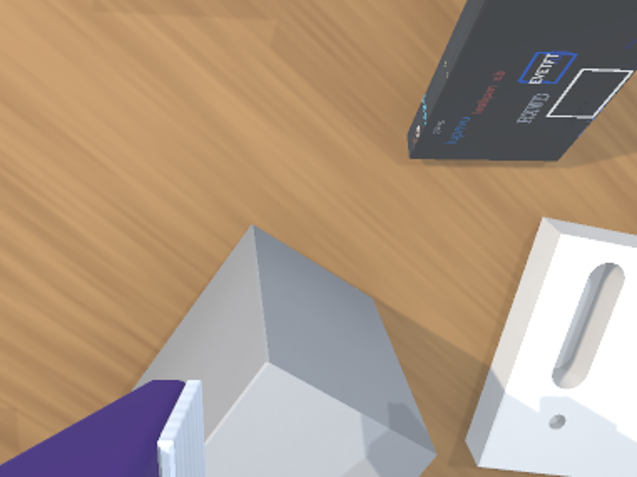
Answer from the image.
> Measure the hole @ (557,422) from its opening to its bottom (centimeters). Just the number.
0.3
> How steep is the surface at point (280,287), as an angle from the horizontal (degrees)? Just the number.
90
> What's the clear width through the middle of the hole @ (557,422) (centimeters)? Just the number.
0.5
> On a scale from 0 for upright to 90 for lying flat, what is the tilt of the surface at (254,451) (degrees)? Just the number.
90
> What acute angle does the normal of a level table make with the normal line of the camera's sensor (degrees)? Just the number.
22
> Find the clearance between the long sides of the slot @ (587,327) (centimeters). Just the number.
1.2
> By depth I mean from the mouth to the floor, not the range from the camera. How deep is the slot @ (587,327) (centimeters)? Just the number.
1.2
